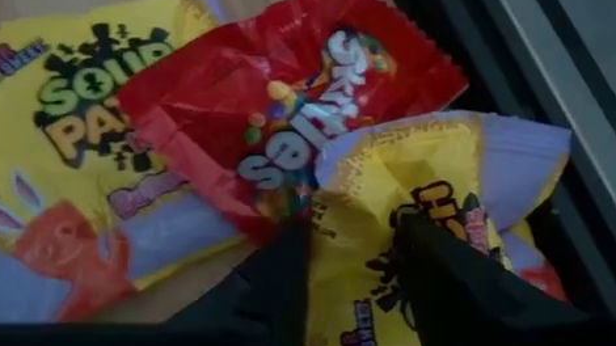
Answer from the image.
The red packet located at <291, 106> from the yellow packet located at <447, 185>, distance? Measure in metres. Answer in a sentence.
Measured point to point, the red packet located at <291, 106> and the yellow packet located at <447, 185> are 0.042m apart.
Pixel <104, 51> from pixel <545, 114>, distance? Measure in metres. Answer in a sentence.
Measured point to point, pixel <104, 51> and pixel <545, 114> are 0.123m apart.
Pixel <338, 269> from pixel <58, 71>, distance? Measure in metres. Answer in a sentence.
Measured point to point, pixel <338, 269> and pixel <58, 71> are 0.085m apart.
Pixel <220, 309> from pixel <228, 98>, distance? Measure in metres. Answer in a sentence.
Measured point to point, pixel <220, 309> and pixel <228, 98> are 0.058m apart.
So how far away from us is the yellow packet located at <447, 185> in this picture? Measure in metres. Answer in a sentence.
The range from the camera to the yellow packet located at <447, 185> is 0.098m.
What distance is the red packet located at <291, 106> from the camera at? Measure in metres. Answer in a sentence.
In camera coordinates, the red packet located at <291, 106> has a depth of 0.108m.
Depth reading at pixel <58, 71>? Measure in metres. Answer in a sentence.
The distance between the lens and pixel <58, 71> is 0.106m.
